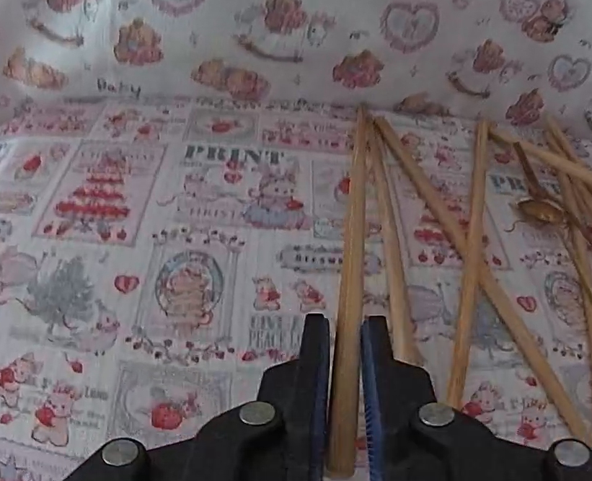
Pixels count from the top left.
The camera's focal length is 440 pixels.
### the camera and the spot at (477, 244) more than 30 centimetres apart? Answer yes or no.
No

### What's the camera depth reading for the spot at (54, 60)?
22.9 centimetres

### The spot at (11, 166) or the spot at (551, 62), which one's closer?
The spot at (11, 166)

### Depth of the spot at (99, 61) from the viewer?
23.4 centimetres

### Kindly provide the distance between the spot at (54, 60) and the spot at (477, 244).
26.6 centimetres

